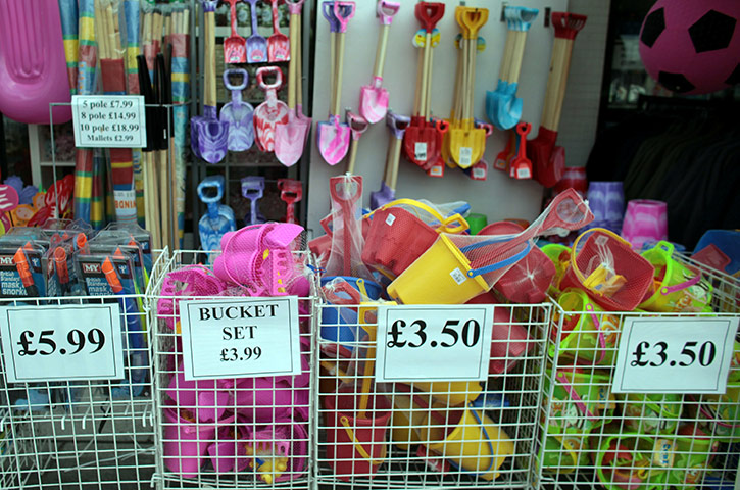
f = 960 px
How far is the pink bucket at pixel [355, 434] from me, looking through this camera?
Roughly 173 centimetres.
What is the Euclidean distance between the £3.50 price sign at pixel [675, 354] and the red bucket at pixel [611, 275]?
Estimated: 19 centimetres.
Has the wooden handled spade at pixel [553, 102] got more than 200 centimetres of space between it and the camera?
yes
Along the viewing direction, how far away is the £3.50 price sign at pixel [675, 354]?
Roughly 171 centimetres from the viewpoint.
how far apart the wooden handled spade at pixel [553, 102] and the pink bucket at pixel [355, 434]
My estimate is 182 centimetres.
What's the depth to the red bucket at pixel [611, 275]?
It's about 179 centimetres away.
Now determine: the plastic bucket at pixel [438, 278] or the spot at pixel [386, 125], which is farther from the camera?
It would be the spot at pixel [386, 125].
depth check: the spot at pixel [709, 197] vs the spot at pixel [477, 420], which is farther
the spot at pixel [709, 197]
